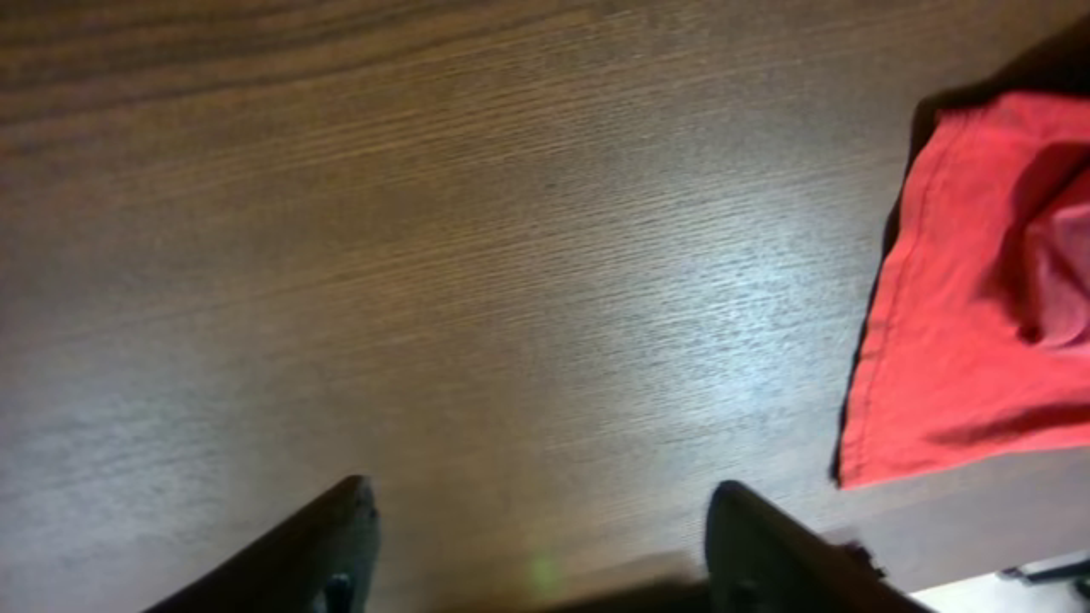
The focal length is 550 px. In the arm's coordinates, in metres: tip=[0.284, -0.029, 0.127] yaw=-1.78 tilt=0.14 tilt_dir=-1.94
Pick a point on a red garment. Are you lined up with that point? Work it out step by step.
Red garment: pixel (971, 383)
Going straight down, the gripper lands at: (494, 244)
Offset right in the picture: about 0.240 m
Offset up in the picture: about -0.086 m
Picture right, in the arm's axes = (cos(yaw), sin(yaw)) = (cos(-1.78), sin(-1.78)) = (-0.208, -0.978)
Picture up, in the arm's axes = (-sin(yaw), cos(yaw)) = (0.978, -0.208)
Move = offset right * picture right + offset up * picture up = 0.240 * (-0.208, -0.978) + (-0.086) * (0.978, -0.208) = (-0.134, -0.217) m
Target = tip + move = (0.284, -0.029) + (-0.134, -0.217) = (0.150, -0.246) m
Length of the move = sqrt((-0.134)^2 + (-0.217)^2) = 0.255 m
Lined up (within 0.02 m)? 0.255 >= 0.02, so no
